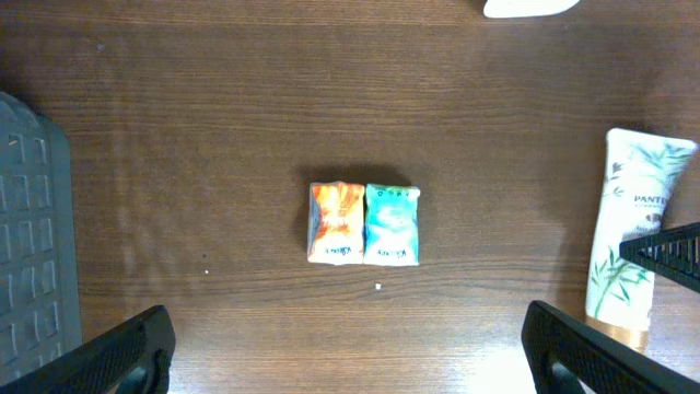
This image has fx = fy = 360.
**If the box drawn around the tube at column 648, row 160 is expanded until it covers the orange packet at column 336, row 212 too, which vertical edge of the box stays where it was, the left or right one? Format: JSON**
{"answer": "right"}

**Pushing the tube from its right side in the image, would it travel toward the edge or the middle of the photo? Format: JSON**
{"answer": "the middle"}

